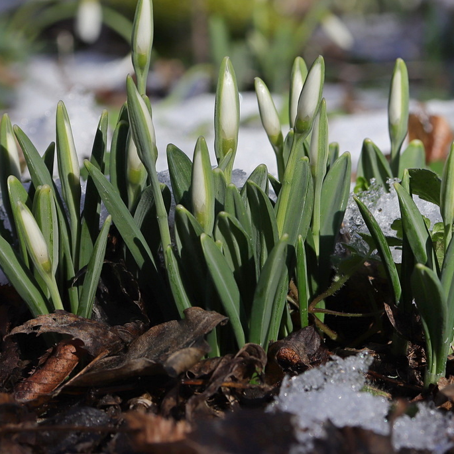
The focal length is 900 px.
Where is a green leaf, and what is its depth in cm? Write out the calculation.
Position in the image: (225, 285)
Edges: (205, 233), (244, 343)
Size in pixels = √((244 − 205)² + (343 − 233)²) = 117 px
Actual size ≈ 3.3 cm
Distance = focal length × actual size ÷ size in pixels = 900 × 3.3 ÷ 117 = 25.4 cm
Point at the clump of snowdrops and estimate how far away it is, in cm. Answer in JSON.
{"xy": [262, 217], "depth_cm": 25.9}
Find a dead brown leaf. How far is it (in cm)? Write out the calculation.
Position in the image: (157, 352)
Edges: (65, 386), (225, 319)
Size in pixels = √((225 − 65)² + (386 − 319)²) = 173 px
Actual size ≈ 5.0 cm
Distance = focal length × actual size ÷ size in pixels = 900 × 5.0 ÷ 173 = 26.0 cm
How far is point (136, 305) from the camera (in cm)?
28.4
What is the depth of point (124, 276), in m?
0.286
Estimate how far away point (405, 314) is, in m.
0.270
